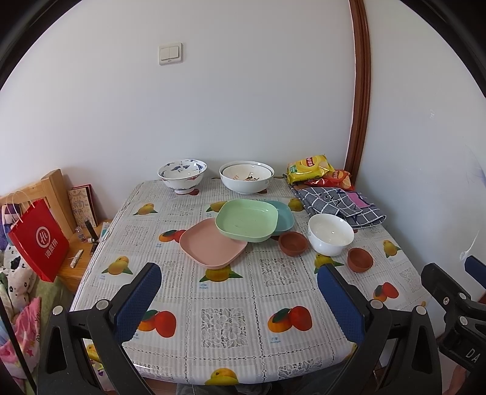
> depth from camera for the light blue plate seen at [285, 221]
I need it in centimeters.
It's 51.2 centimeters away.
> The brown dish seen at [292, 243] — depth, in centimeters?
The brown dish seen at [292, 243] sits about 43.5 centimeters away.
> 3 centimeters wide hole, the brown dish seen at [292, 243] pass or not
no
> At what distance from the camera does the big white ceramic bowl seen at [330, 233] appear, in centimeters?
Roughly 44.6 centimeters from the viewpoint.
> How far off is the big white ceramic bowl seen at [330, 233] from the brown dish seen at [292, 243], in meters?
Just about 0.110 meters.
